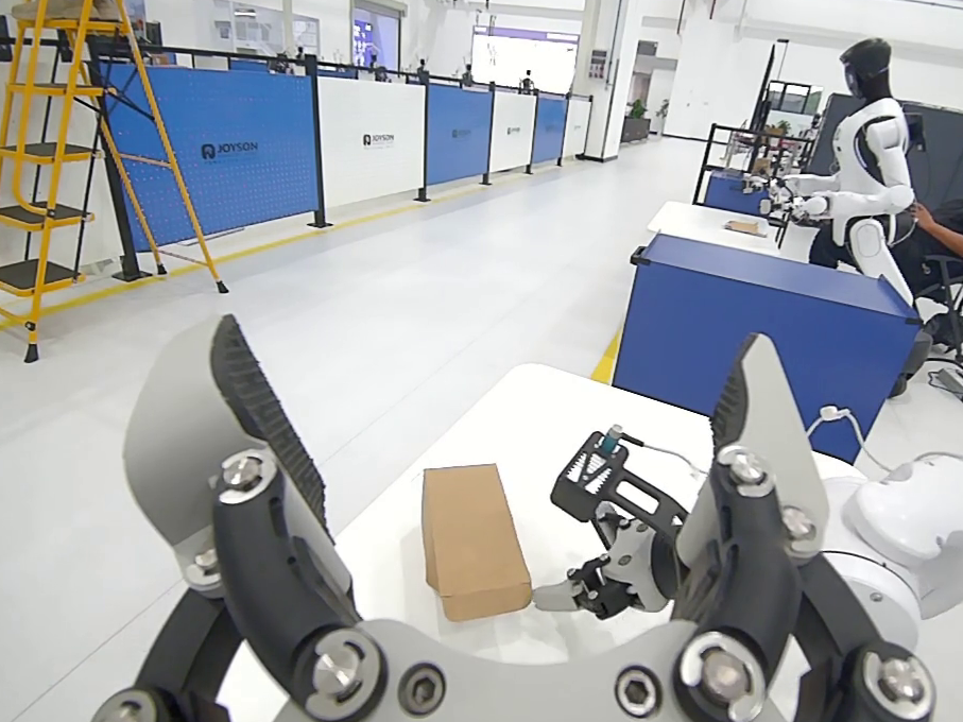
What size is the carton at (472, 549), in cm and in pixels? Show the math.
Real size ≈ 15.5 cm
Edge pixels: (457, 466), (485, 617)
Size in the image = √((485 - 457)² + (617 - 466)²) = 154 px
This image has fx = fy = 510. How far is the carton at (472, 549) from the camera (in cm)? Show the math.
Distance = focal length · real size / size in the image = 510 · 15.5 / 154 = 51.3 cm
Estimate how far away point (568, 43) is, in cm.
650.2
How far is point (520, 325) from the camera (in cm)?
269.3
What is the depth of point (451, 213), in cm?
463.8
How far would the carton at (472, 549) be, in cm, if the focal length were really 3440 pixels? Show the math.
Distance = focal length · real size / size in the image = 3440 · 15.5 / 154 = 346.2 cm
